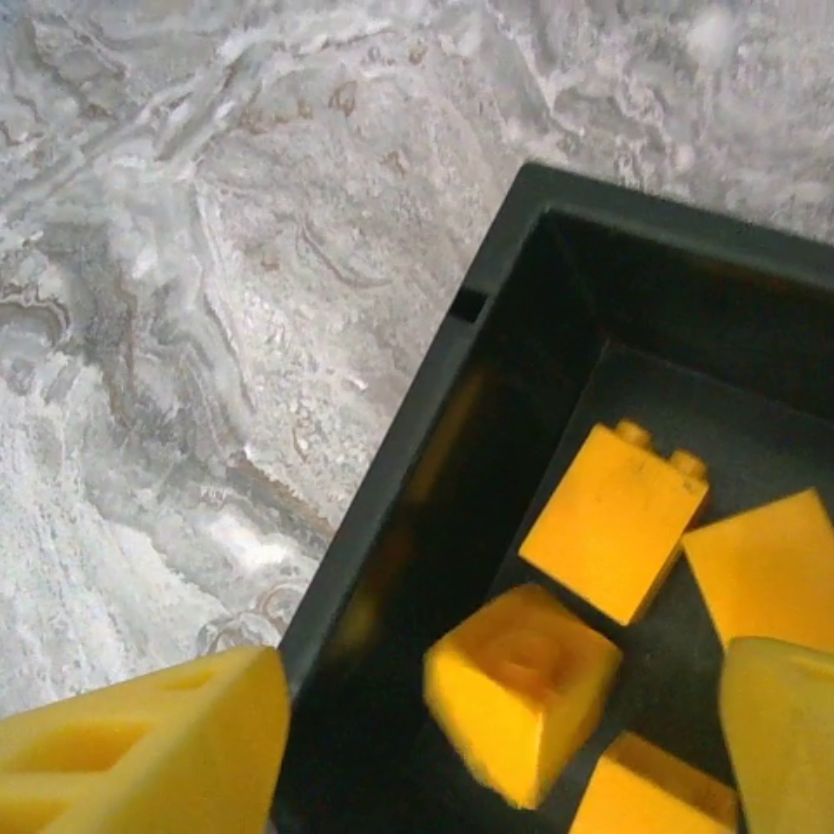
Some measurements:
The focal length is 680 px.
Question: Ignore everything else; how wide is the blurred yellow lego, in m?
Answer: It measures about 0.042 m.

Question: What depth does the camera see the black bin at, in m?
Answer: The black bin sits about 0.139 m away.

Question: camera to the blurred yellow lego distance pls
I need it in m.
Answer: It's roughly 0.151 m from the lens.

